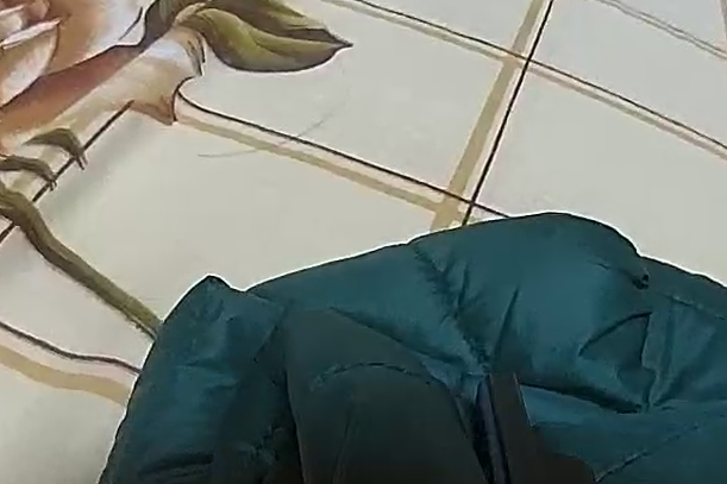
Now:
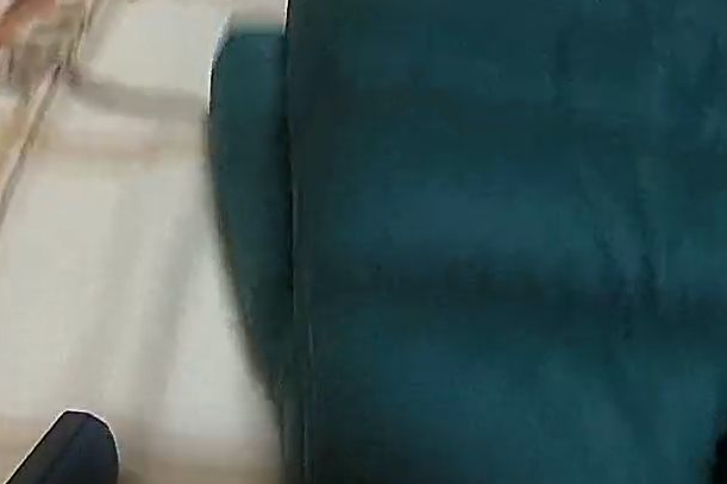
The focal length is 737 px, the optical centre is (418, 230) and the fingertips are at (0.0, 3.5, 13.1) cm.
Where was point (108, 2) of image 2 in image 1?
[125, 128]
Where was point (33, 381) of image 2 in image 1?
out of view
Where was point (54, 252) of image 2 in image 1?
out of view
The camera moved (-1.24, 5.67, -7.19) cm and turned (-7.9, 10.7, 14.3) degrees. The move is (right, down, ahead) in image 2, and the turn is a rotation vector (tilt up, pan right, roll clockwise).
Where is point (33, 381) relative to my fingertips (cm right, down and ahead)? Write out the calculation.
Match in image 1: out of view, so can't triangulate
Depth ≈ 15.2 cm
Right of the camera ≈ -8.9 cm
Down from the camera ≈ 3.5 cm
From the fingertips = (right, down, depth) − fingertips = (-8.9, 3.5, 15.2) − (0.0, 3.5, 13.1) = (-8.9, 0.0, 2.1) cm
If I closed now, would that point be between the fingertips? no
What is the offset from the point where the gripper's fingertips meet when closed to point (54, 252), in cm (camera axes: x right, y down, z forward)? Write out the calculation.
Match in image 1: out of view, so can't triangulate
Depth ≈ 17.7 cm
Right of the camera ≈ -9.6 cm
Down from the camera ≈ 0.6 cm
From the fingertips = (right, down, depth) − fingertips = (-9.6, 0.6, 17.7) − (0.0, 3.5, 13.1) = (-9.6, -2.9, 4.6) cm
If I closed now, would that point be between the fingertips? no
